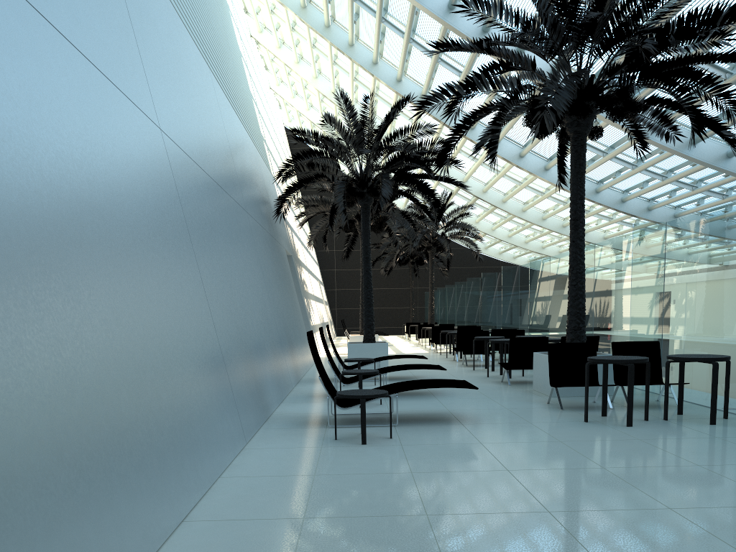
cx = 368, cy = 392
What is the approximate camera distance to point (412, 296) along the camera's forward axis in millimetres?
37069

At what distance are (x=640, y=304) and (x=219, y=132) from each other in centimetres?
725

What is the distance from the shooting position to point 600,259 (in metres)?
12.1

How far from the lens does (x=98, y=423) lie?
3.27 m

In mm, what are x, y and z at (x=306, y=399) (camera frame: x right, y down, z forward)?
(-987, 118, 10068)

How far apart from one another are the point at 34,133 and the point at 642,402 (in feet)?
27.2

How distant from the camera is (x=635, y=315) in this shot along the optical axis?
9672 millimetres

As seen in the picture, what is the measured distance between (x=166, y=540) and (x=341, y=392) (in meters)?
3.20

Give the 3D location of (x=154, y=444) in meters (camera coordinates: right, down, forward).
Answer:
(-1.36, 0.33, 3.99)

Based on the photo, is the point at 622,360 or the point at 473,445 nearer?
the point at 473,445

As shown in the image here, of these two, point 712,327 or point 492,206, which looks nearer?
point 712,327

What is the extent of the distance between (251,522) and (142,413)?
0.98 meters

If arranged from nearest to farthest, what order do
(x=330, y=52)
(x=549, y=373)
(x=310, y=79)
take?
1. (x=549, y=373)
2. (x=330, y=52)
3. (x=310, y=79)

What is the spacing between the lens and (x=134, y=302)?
4.26 m

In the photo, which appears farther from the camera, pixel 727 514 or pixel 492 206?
pixel 492 206

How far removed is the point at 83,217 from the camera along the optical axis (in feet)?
12.3

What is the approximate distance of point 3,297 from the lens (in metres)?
2.66

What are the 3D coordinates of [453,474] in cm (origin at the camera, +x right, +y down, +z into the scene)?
(71, 68, 524)

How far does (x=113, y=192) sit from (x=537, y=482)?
12.5ft

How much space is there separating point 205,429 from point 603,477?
327 cm

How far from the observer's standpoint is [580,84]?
383 inches

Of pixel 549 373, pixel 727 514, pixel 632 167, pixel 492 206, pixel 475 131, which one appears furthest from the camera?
pixel 492 206

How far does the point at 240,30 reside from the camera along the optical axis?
823 inches
